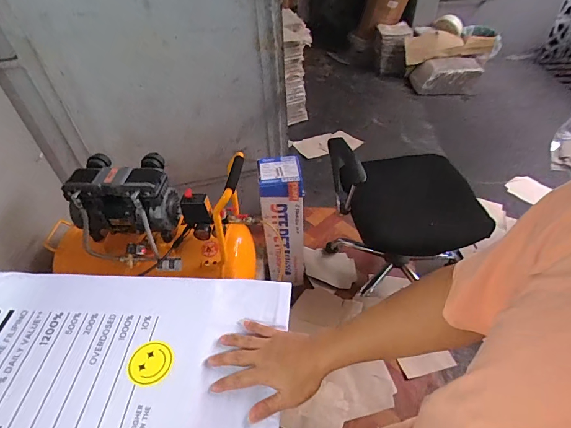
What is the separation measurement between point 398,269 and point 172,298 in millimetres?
1322

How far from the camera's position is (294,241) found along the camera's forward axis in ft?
4.693

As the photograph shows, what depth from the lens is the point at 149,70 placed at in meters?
1.224

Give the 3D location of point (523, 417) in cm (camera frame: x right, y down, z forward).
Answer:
(13.4, 11.4, 19.5)

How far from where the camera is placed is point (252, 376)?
1.555ft

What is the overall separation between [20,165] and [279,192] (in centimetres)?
86.5

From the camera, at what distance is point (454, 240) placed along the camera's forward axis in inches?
50.32

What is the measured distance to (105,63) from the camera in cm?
116.4

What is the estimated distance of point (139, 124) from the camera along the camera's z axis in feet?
4.386

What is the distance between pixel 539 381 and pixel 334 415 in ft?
4.101

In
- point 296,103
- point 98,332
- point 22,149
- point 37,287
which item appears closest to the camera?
point 98,332

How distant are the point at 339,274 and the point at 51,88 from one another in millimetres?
1395

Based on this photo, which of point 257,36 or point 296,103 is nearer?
point 257,36

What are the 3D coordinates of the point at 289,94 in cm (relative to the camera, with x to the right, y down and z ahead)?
(3.4, -93.2, 270.8)

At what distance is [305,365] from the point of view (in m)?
0.448

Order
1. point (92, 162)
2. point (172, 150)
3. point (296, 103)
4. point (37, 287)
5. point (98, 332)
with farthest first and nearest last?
1. point (296, 103)
2. point (172, 150)
3. point (92, 162)
4. point (37, 287)
5. point (98, 332)

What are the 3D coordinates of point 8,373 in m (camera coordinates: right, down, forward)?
(-0.412, 0.238, 0.512)

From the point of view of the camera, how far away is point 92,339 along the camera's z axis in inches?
21.44

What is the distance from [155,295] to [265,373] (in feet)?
0.817

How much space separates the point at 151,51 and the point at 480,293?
1.243m

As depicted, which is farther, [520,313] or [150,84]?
[150,84]

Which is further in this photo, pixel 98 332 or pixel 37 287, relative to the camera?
pixel 37 287

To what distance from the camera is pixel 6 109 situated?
1.109 m
